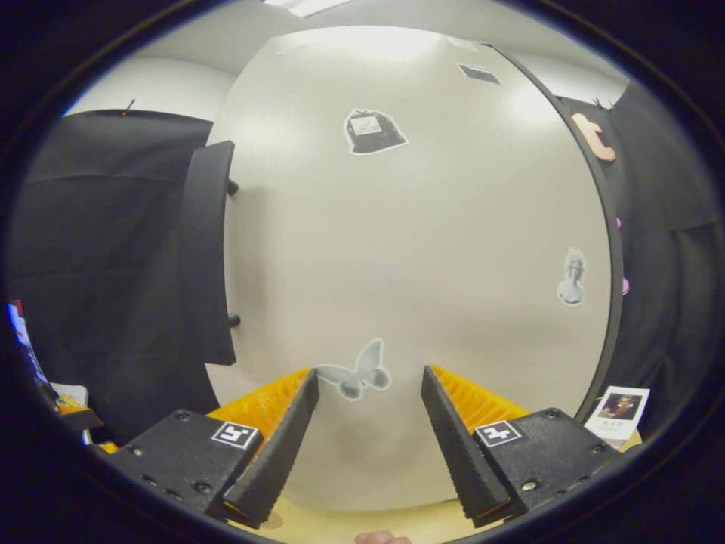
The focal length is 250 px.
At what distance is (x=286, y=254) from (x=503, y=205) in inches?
6.43

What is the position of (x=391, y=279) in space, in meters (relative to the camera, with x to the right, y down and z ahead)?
(0.019, 0.006, 0.156)

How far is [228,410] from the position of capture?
8.2cm

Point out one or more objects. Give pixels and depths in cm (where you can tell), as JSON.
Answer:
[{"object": "door", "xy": [408, 249], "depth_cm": 15.6}, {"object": "photo card", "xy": [619, 412]}, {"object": "handle", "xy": [208, 253]}]

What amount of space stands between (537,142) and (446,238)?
0.530 feet

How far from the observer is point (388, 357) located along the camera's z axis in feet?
0.507

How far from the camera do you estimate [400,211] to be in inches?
6.18

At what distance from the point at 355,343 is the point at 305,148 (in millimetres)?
167

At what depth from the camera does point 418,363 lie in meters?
0.154

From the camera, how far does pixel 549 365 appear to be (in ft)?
0.491

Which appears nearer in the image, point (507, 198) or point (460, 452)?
point (460, 452)

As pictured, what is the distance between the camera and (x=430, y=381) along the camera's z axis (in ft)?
0.430

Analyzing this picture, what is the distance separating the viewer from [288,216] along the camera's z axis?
15.9 cm

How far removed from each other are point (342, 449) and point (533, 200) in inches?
11.30

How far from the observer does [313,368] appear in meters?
0.154

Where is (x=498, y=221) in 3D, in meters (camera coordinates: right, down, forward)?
(0.100, -0.042, 0.154)
